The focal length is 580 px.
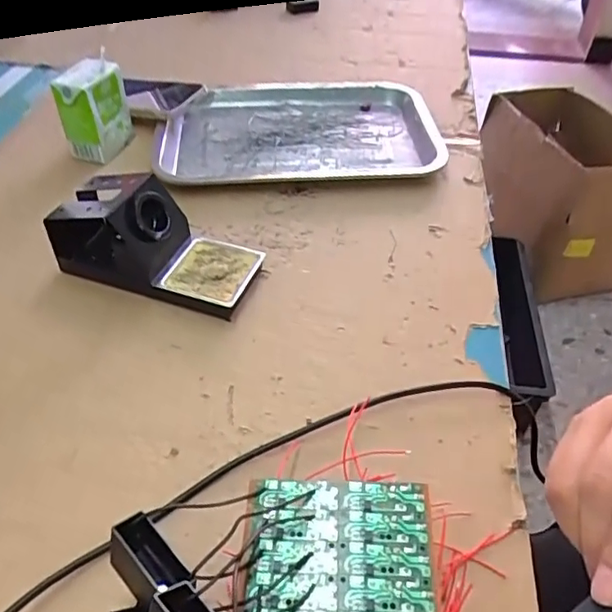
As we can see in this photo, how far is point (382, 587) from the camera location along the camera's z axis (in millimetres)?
273

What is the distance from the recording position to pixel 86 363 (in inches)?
17.05

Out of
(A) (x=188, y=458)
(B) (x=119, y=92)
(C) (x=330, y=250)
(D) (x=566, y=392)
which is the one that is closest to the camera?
(A) (x=188, y=458)

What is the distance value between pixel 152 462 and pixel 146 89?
50.5cm

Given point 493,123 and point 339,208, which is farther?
point 493,123

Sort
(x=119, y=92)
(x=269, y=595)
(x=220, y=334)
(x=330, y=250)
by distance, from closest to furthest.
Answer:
1. (x=269, y=595)
2. (x=220, y=334)
3. (x=330, y=250)
4. (x=119, y=92)

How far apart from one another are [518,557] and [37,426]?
32.0 cm

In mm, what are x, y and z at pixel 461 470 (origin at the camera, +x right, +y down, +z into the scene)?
(100, 105, 367)

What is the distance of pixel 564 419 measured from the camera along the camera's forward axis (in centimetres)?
130.0

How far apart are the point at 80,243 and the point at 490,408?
340 mm

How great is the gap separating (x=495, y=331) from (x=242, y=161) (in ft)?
1.041

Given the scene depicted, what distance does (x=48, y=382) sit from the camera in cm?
42.5

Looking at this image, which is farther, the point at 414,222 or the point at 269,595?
the point at 414,222

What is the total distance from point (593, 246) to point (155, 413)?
1369 millimetres

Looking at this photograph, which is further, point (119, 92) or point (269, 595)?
point (119, 92)

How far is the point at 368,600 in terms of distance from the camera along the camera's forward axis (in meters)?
0.269

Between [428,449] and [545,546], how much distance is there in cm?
22.2

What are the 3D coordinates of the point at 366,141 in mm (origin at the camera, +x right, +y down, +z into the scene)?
(67, -184, 645)

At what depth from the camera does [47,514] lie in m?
0.354

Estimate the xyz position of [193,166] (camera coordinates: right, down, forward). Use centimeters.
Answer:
(-12.1, -15.0, 61.8)

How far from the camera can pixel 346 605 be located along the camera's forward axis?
0.269 m

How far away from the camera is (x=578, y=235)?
4.684 feet

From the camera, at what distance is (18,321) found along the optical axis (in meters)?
0.476
